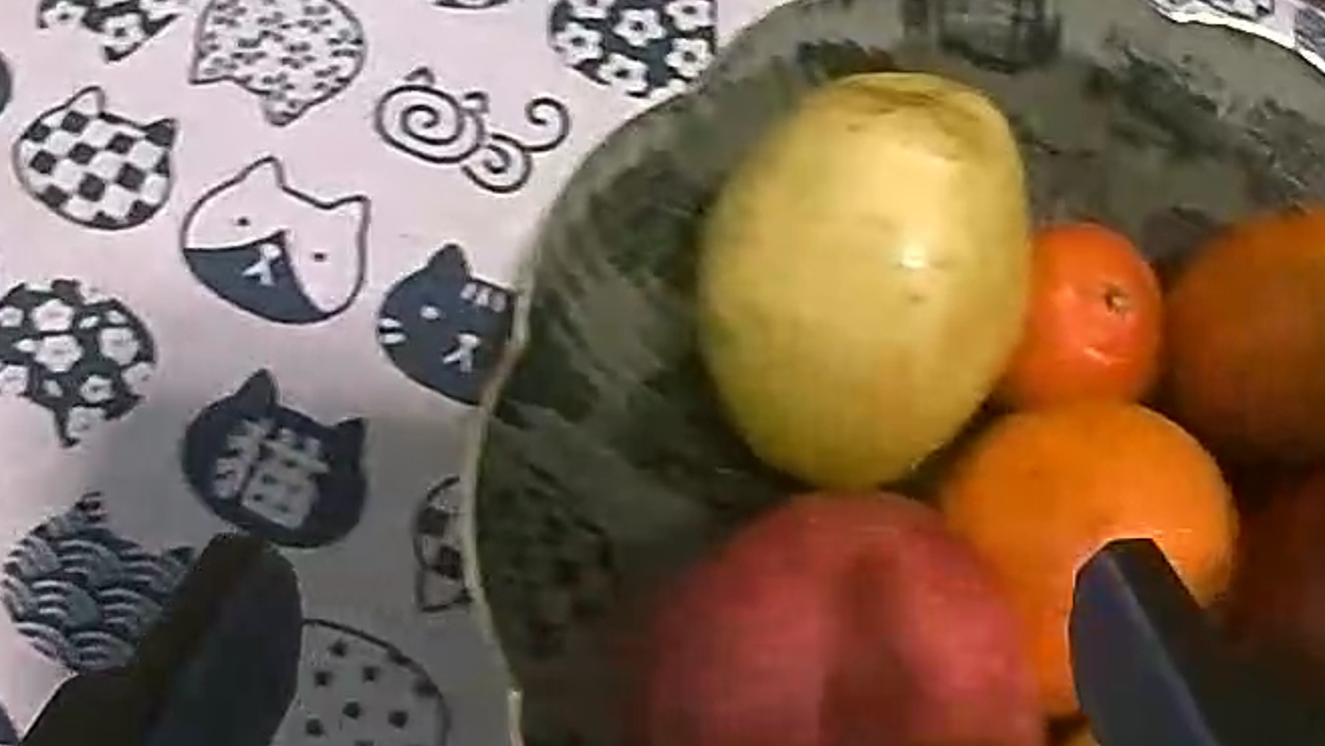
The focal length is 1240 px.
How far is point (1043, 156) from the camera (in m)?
0.300
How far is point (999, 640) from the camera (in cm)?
17.7
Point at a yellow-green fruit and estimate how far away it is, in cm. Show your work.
Position in the image: (870, 238)
Edge pixels: (698, 281), (1025, 281)
Span in the image = 1025 - 698 = 327 px
Actual span ~ 5.9 cm
Depth = focal length * actual span / span in the image = 1240 * 5.9 / 327 = 22.4 cm
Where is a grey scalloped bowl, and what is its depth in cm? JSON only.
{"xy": [1162, 130], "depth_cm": 30.3}
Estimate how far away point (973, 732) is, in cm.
17.0
